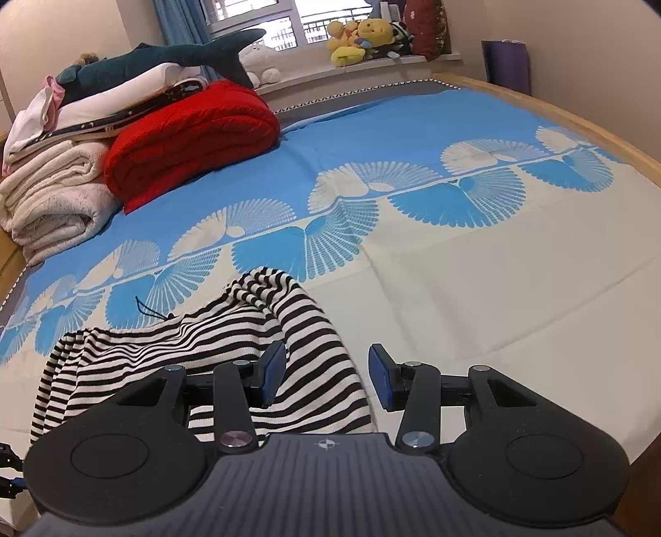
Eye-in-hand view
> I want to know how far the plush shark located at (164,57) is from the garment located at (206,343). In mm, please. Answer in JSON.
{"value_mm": 992}
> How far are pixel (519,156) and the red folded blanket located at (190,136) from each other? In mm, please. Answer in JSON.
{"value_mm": 839}
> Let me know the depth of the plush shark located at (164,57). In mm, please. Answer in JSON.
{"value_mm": 728}
